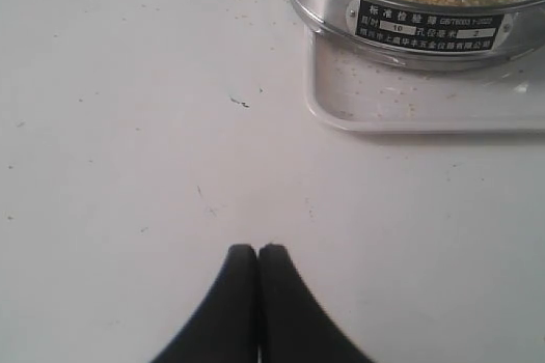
Input: In order to align with the white tray at (532,93), should the arm translate left or right?
1. right
2. left
Output: 1.
Input: How far in front of the tool tip does the white tray at (532,93) sit along the tool axis, ignoring sideways offset?
1. 306 mm
2. 190 mm
Output: 2.
